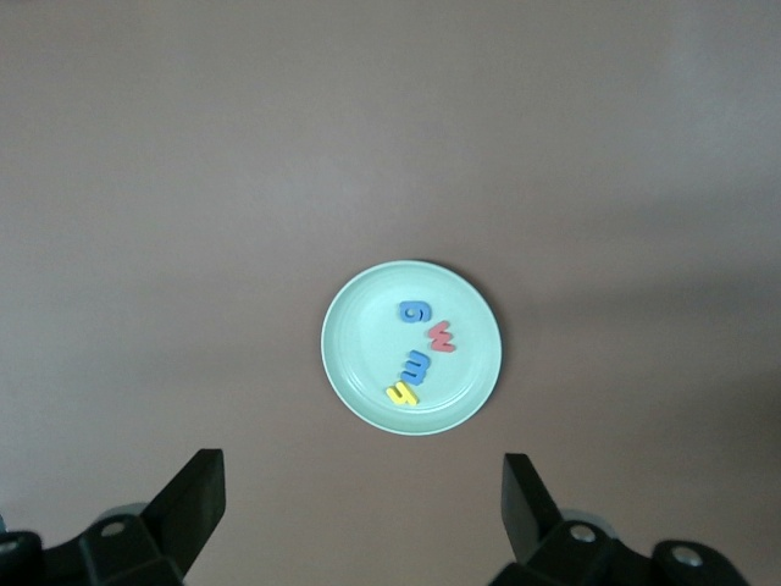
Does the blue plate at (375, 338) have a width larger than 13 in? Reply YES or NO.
NO
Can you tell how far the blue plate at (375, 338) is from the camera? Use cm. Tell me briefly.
The camera sees the blue plate at (375, 338) at a depth of 54.5 cm.
